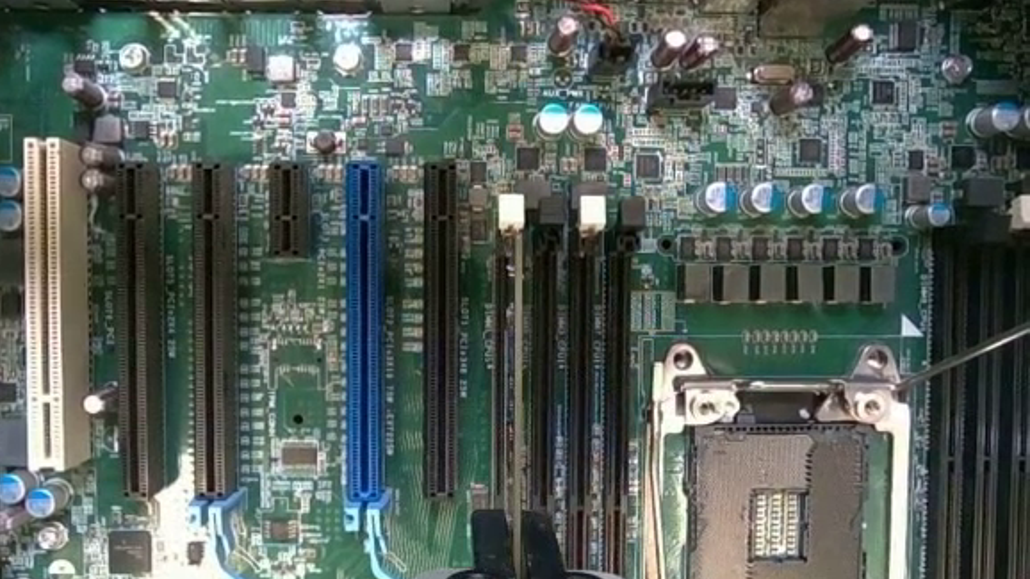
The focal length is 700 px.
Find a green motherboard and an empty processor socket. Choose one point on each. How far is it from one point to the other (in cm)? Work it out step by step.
Green motherboard: at (319, 399), depth: about 19.5 cm
Empty processor socket: at (779, 506), depth: about 19.7 cm
Offset across the image: about 13.3 cm
Depth offset = 19.7 - 19.5 = 0.2 cm
Total distance = sqrt(offset across the image^2 + depth offset^2) = sqrt(13.3^2 + 0.2^2) = 13.3 cm
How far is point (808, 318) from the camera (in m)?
0.197
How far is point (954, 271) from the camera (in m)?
0.195
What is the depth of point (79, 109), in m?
0.190
